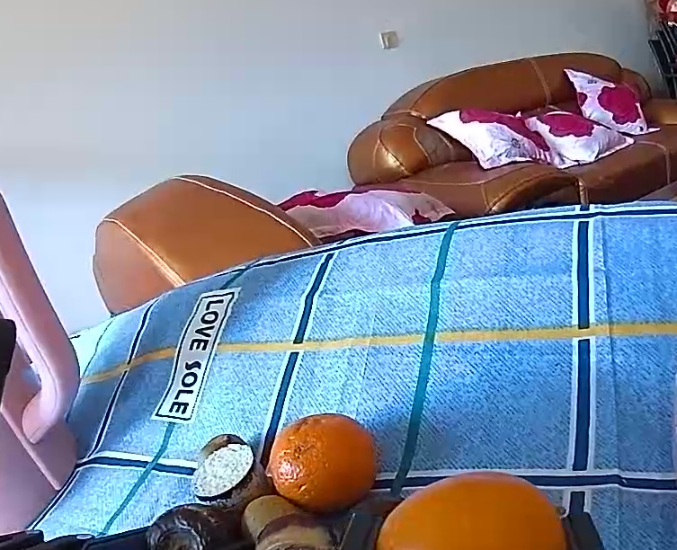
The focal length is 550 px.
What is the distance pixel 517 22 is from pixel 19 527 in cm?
332.2

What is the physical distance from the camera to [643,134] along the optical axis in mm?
2471

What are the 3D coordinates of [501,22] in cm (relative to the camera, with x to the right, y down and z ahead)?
(83.5, -148.9, 286.0)

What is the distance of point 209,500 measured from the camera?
0.712ft

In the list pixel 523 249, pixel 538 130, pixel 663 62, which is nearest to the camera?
pixel 523 249

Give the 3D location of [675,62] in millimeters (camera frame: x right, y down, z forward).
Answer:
(2170, -1597, 3104)

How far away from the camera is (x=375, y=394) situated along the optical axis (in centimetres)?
26.8

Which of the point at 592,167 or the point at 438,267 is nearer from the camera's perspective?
the point at 438,267

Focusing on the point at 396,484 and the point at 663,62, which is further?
the point at 663,62

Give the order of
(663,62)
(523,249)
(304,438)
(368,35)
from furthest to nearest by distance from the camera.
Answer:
(663,62) > (368,35) > (523,249) > (304,438)

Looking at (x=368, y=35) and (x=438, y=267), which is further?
(x=368, y=35)

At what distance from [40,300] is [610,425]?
0.304 meters

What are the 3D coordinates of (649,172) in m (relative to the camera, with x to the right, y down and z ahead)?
(1.317, -0.502, 2.122)

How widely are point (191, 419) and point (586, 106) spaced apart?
9.241 ft

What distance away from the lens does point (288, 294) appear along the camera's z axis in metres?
0.343

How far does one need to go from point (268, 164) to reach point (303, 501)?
228.2cm

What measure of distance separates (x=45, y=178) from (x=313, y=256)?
1.990 meters

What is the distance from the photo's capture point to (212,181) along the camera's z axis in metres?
1.281

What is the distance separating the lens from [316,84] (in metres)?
2.438

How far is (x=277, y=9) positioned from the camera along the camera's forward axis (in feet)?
7.497

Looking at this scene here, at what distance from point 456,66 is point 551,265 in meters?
2.783

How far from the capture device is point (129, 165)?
6.889 feet

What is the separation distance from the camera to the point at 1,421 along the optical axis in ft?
0.969
